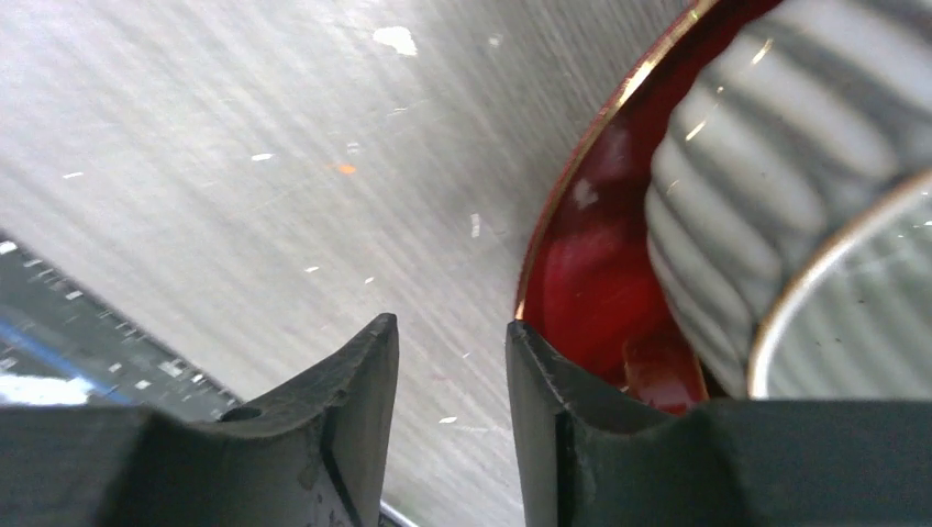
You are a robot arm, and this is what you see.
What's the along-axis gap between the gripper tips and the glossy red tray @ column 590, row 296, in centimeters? 2.0
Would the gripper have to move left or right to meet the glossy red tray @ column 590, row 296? right
